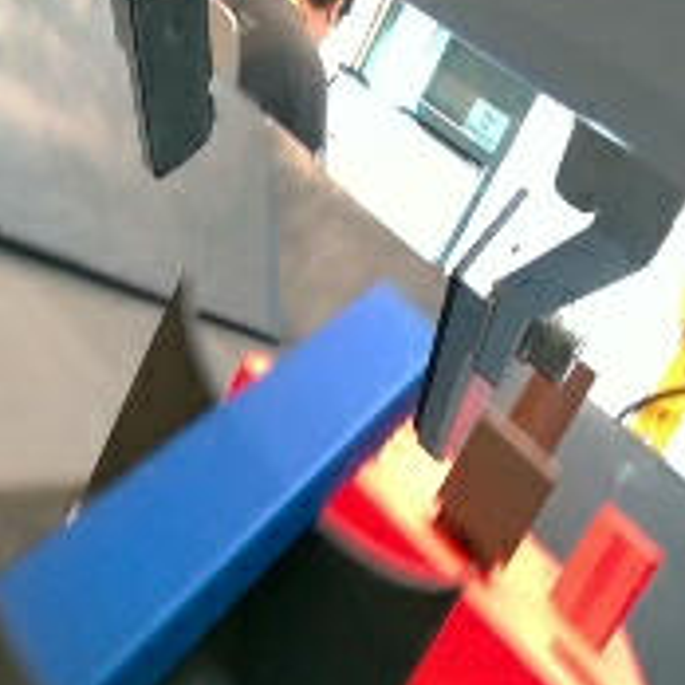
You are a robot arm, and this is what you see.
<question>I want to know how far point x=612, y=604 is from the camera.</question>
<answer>Maybe 33.9 cm.</answer>
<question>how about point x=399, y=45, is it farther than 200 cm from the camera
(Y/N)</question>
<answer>Y</answer>
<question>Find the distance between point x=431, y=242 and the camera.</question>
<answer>Estimated at 305.8 cm.</answer>
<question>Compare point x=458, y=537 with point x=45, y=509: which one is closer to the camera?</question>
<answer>Looks like point x=45, y=509.</answer>
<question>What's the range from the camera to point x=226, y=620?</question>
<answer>Roughly 19.2 cm.</answer>
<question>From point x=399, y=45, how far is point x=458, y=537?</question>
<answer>About 327.3 cm.</answer>
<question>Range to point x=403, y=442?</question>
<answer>The camera is 41.3 cm from point x=403, y=442.</answer>
